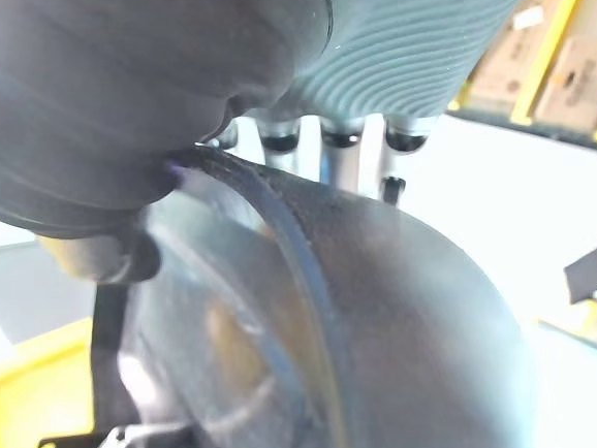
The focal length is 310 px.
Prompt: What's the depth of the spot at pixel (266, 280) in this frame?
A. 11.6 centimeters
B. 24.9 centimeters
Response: A.

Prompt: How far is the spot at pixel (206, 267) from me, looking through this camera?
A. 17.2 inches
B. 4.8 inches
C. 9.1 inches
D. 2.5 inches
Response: B.

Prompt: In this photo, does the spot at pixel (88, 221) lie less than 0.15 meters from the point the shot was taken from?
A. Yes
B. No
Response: A.

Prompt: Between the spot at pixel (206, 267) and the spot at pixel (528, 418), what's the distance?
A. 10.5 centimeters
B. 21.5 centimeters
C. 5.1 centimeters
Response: A.

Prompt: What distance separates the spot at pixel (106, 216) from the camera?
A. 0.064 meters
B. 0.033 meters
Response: A.

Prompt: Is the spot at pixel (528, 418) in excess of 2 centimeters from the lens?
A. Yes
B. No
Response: A.

